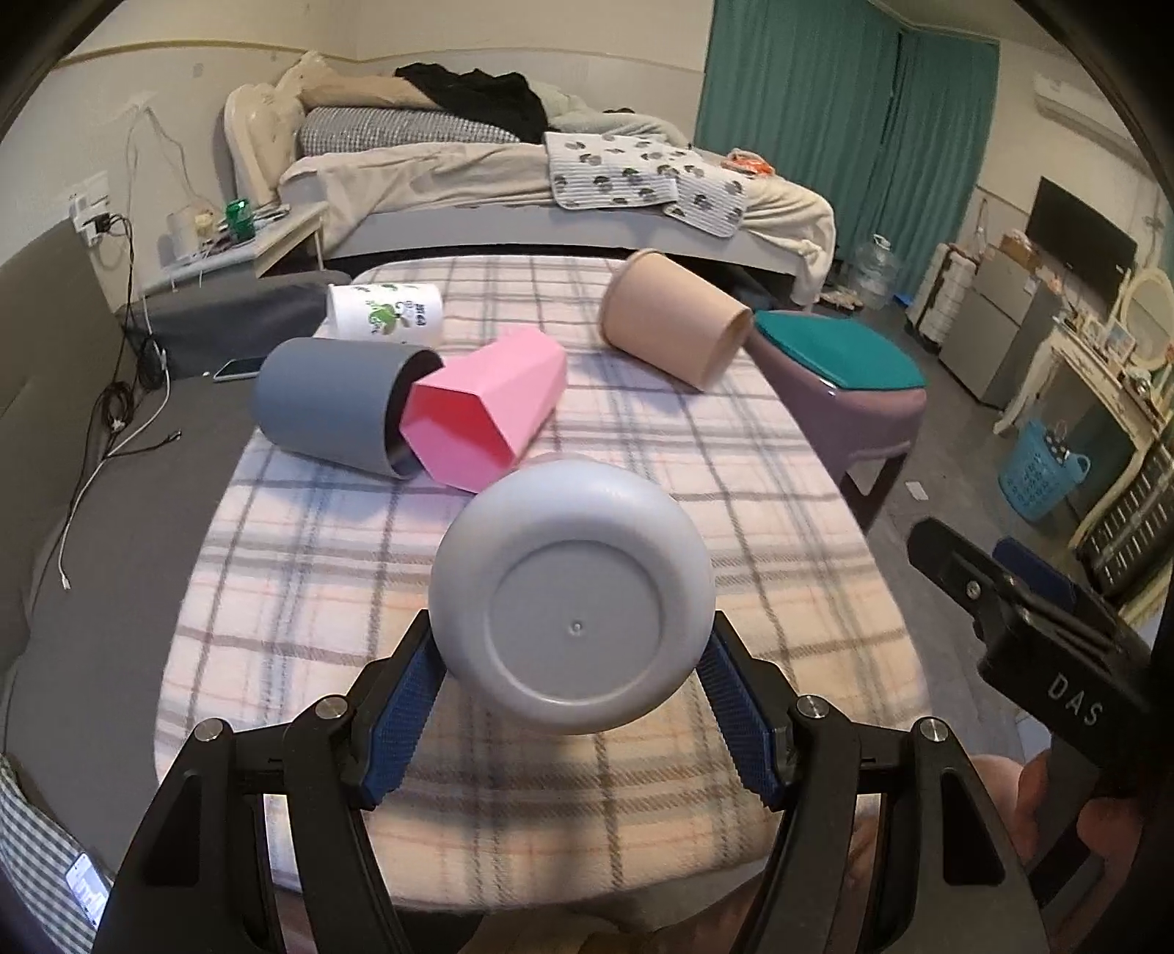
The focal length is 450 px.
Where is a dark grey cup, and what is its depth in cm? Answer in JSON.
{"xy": [334, 408], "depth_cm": 19.7}
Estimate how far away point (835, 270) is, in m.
2.477
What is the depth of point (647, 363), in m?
0.343
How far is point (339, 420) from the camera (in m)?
0.198
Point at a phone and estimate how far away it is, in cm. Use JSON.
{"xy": [239, 368], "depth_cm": 63.4}
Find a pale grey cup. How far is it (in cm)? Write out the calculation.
Position in the image: (573, 599)
Endpoints: (496, 705), (652, 483)
Size in pixels = sqrt((652 - 496)^2 + (705 - 483)^2) = 271 px
Physical size: about 6.0 cm
Depth = focal length * physical size / size in pixels = 450 * 6.0 / 271 = 10.0 cm
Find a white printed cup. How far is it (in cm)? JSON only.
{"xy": [386, 312], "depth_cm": 27.4}
